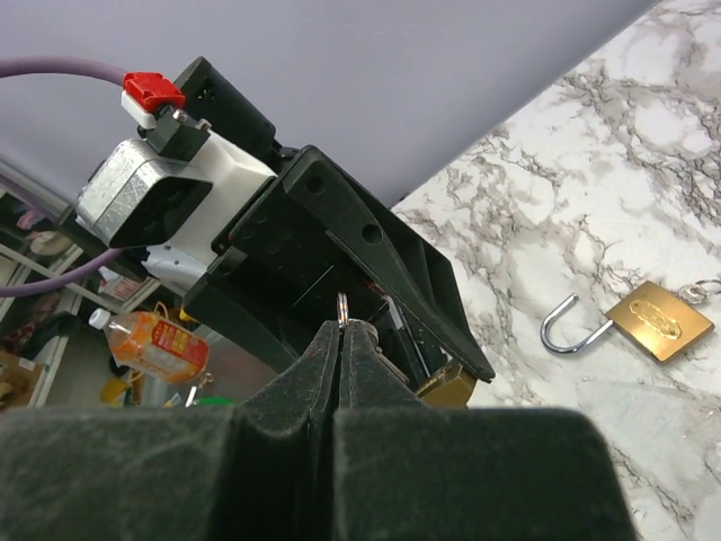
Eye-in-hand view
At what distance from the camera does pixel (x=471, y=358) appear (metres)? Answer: That's 0.185 metres.
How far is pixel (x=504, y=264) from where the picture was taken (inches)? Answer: Its depth is about 21.0 inches.
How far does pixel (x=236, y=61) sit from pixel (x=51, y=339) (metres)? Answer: Somewhere around 2.179 metres.
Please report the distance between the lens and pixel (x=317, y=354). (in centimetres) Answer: I'd say 11.0 centimetres.
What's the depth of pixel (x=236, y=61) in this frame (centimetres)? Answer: 59.2 centimetres.
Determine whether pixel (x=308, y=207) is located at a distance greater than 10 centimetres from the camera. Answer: Yes.
